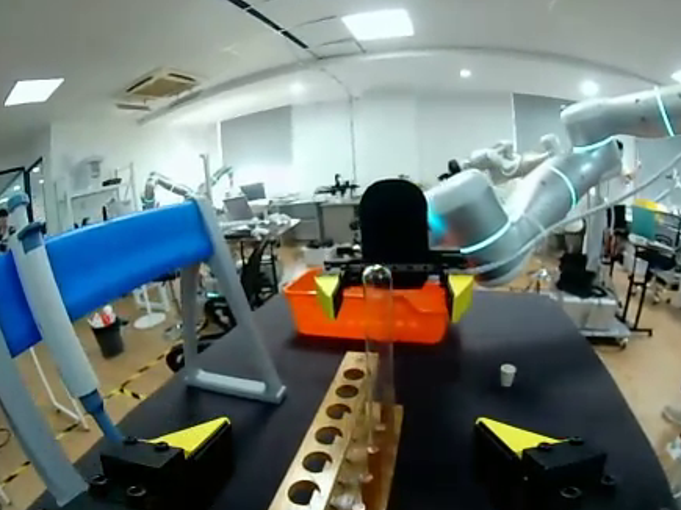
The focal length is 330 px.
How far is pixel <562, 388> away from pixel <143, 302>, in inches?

Around 144 inches.

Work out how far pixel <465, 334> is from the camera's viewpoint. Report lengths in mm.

553 millimetres.

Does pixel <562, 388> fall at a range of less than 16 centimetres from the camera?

no

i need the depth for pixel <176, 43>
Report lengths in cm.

Its depth is about 242 centimetres.

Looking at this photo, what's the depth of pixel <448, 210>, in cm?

It's 44 centimetres away.

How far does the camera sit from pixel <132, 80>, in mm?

Close to 2913 millimetres.

